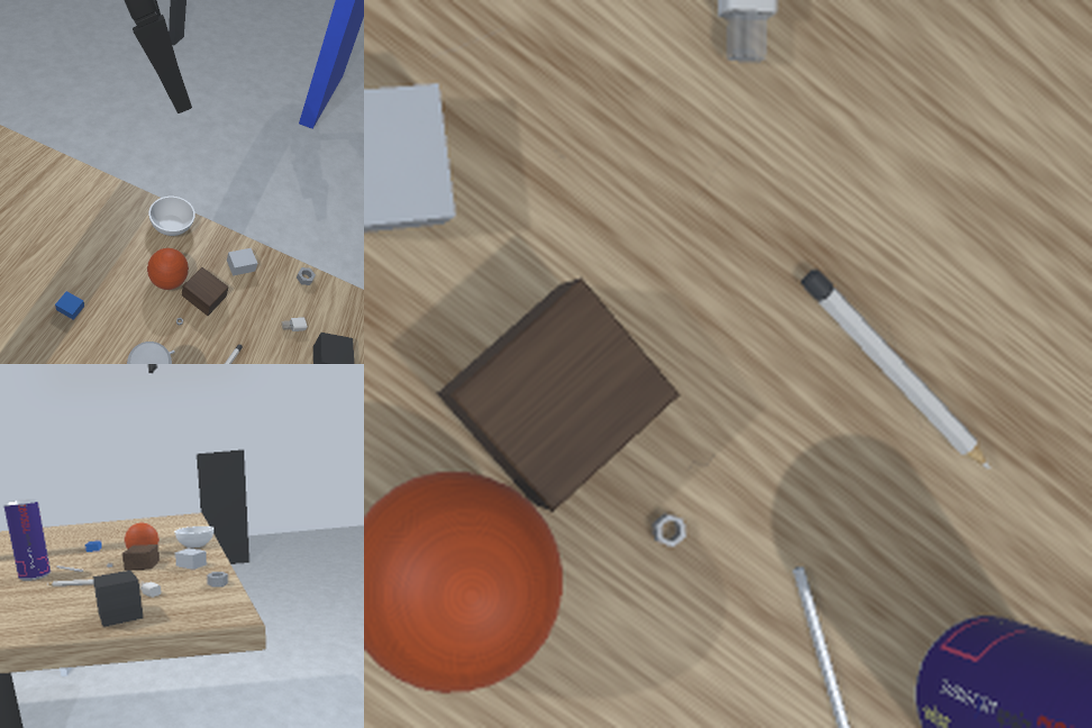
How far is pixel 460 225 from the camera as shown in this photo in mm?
485

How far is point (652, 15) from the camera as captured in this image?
50.8cm

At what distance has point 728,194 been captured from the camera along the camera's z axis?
51.6 centimetres

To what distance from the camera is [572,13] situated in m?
0.498

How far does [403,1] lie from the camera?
1.573 feet

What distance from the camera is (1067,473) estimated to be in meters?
0.558
